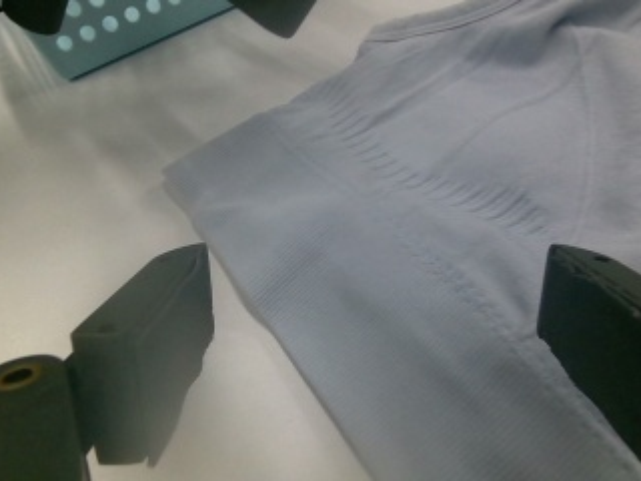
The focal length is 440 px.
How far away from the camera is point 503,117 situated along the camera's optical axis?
0.671 feet

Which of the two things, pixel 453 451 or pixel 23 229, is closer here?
pixel 453 451

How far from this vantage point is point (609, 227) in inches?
6.22

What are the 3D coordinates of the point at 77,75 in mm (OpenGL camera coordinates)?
(-159, 108, -288)

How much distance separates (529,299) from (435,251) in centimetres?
3.8

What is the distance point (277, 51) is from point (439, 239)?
173mm

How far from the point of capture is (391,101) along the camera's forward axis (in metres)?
0.225

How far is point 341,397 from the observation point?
142mm

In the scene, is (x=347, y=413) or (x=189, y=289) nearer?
(x=189, y=289)

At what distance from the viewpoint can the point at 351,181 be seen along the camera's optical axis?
19.7 cm

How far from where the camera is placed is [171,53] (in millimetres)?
292

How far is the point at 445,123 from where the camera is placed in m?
0.209

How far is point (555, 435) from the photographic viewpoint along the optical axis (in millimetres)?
123

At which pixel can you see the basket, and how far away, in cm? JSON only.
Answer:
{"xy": [113, 35], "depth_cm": 28.3}

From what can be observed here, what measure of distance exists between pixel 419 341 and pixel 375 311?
19mm

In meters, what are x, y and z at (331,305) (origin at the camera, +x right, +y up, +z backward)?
(0.004, -0.024, -0.162)

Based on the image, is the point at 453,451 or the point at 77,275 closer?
the point at 453,451
